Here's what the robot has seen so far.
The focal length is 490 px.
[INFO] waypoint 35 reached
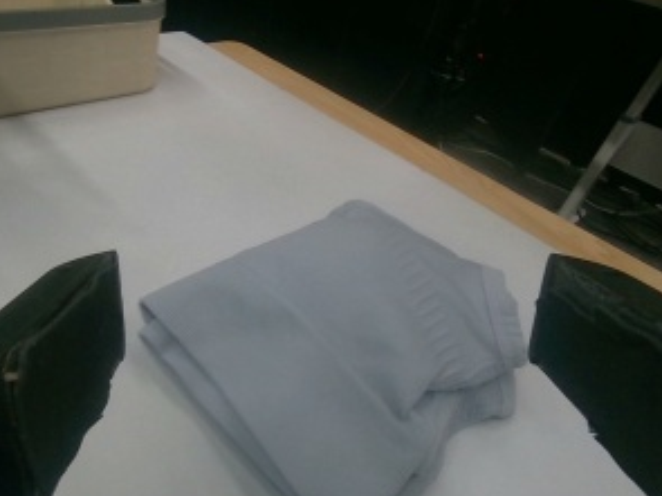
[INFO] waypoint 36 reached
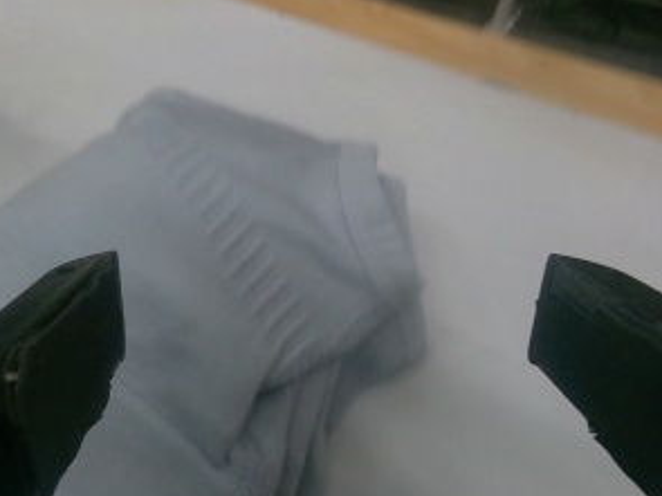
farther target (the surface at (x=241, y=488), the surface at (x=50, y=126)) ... The surface at (x=50, y=126)
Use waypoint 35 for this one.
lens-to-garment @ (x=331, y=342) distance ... 23.2 centimetres
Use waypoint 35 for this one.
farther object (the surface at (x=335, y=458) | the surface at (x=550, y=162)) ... The surface at (x=550, y=162)
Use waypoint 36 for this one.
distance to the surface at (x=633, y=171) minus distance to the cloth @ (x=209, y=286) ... 13.4 centimetres
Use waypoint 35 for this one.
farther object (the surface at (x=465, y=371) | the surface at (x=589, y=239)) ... The surface at (x=589, y=239)
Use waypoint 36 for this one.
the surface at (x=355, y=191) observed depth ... 16.0 centimetres
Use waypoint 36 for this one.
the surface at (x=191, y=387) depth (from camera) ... 12.6 centimetres
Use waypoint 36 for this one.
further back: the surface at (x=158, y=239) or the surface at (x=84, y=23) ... The surface at (x=84, y=23)
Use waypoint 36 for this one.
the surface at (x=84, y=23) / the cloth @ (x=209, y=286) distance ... 27.9 centimetres
